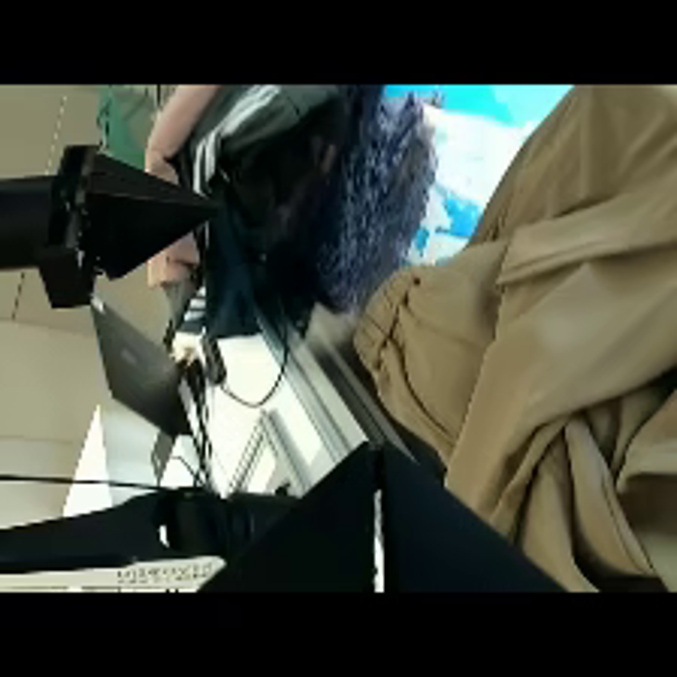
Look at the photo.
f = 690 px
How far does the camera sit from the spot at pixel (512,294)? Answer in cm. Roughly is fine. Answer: Its depth is about 45 cm.
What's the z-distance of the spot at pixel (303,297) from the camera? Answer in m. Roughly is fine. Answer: The spot at pixel (303,297) sits about 0.84 m away.
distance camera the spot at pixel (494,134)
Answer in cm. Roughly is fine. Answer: Depth: 58 cm.
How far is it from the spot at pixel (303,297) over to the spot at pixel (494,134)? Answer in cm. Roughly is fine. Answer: Straight line: 32 cm.
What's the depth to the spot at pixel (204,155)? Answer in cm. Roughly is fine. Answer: That's 83 cm.
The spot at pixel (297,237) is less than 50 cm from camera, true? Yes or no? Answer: no
